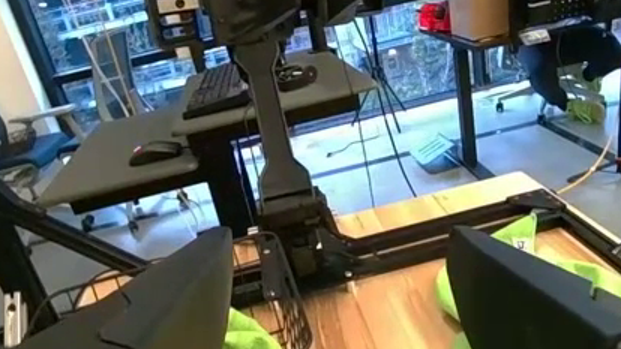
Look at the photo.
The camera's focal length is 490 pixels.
Determine whether point (317, 258) or point (395, 35) is closer to the camera.
Options: point (395, 35) | point (317, 258)

point (317, 258)

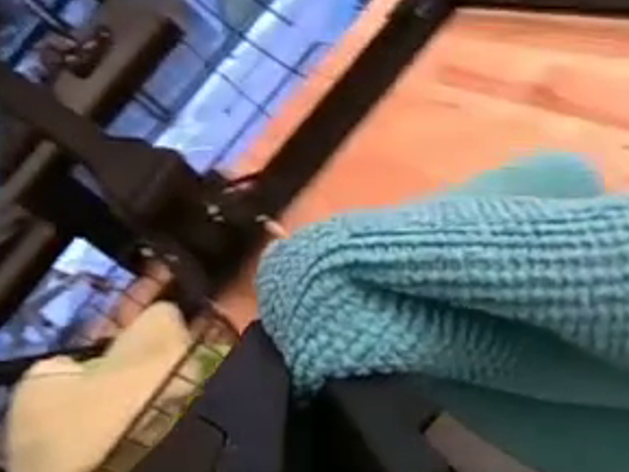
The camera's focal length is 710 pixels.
Determine whether point (625, 405) or point (247, 216) is closer to the camera.
Options: point (625, 405) | point (247, 216)

point (625, 405)

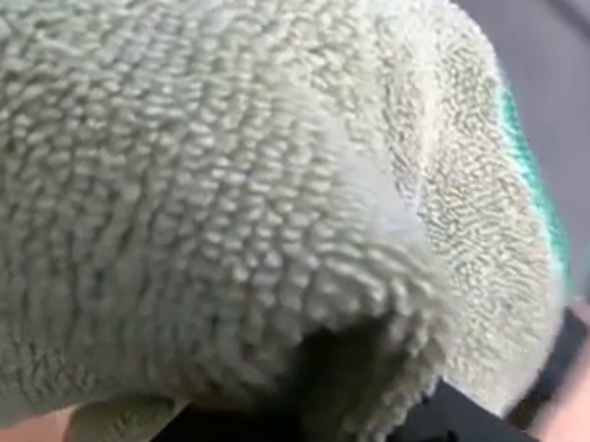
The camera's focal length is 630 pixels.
Determine whether point (553, 415) or point (236, 104) is closer to the camera.
Options: point (553, 415) | point (236, 104)

point (236, 104)

